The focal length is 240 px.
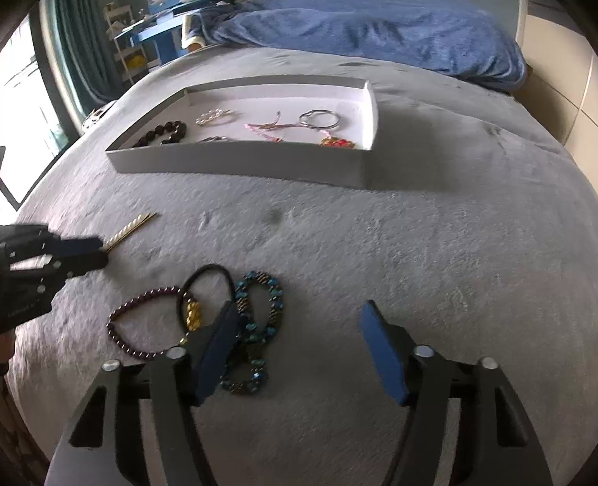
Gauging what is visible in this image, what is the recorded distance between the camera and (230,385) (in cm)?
10.2

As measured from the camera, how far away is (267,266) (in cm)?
14.5

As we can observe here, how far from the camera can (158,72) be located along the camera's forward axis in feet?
1.63

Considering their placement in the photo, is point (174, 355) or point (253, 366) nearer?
point (174, 355)

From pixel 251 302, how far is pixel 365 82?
0.978 feet

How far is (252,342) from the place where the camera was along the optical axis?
11.4cm

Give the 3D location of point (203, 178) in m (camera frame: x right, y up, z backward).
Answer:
(-0.086, 0.058, -0.198)

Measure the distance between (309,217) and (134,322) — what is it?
0.14 m

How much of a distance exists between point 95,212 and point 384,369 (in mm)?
290

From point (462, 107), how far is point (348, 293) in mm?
459

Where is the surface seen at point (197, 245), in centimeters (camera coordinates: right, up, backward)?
(-7.0, -0.2, -15.6)

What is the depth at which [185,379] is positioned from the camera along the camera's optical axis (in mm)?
62

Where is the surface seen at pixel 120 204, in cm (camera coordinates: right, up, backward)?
(-18.0, 4.0, -18.9)

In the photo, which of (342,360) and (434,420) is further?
(342,360)

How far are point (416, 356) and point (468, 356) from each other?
0.227ft

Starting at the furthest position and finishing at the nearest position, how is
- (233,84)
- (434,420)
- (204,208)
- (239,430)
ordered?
(233,84) > (204,208) > (239,430) > (434,420)

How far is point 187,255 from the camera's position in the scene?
0.15 metres

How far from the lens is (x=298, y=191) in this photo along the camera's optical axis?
181 millimetres

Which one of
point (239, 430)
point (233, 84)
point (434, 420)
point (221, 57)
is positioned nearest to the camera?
point (434, 420)

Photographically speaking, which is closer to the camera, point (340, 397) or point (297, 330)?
point (340, 397)

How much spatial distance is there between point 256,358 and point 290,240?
0.08 metres

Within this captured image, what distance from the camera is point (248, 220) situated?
0.17 metres

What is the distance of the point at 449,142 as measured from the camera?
0.23 metres
